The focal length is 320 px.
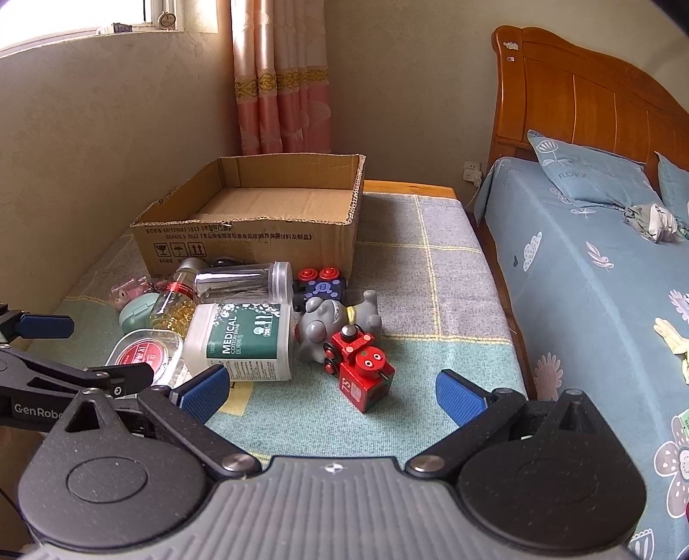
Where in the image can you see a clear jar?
(241, 282)

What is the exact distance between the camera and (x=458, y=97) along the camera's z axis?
114.3 centimetres

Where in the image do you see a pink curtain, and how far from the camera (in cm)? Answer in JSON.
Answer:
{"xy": [280, 78], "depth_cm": 72.5}

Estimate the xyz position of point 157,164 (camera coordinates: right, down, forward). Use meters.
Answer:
(-0.351, -0.260, 0.526)

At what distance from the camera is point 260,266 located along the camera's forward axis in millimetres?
291

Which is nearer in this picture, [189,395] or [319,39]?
[189,395]

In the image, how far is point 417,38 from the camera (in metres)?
1.002

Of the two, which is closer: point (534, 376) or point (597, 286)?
point (597, 286)

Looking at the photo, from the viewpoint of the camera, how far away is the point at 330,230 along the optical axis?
29.2cm

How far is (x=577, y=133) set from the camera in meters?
0.950

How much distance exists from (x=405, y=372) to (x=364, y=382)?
61 mm

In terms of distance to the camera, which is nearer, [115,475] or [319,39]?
[115,475]

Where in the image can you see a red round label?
(142, 356)

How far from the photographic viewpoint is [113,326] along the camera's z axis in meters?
0.299

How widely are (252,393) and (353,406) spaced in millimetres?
81

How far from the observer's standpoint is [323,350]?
0.813ft

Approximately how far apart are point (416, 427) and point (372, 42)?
1446 millimetres

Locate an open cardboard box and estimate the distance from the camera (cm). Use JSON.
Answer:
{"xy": [250, 237], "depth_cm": 30.5}

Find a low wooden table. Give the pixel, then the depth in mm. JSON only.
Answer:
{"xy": [409, 188], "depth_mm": 542}

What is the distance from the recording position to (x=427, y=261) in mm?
375

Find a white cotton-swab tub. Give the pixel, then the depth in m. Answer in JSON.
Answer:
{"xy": [241, 340], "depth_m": 0.231}

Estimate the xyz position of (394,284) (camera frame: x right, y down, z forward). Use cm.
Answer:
(6.4, -1.3, 34.1)

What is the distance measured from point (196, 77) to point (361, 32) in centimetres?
88.1
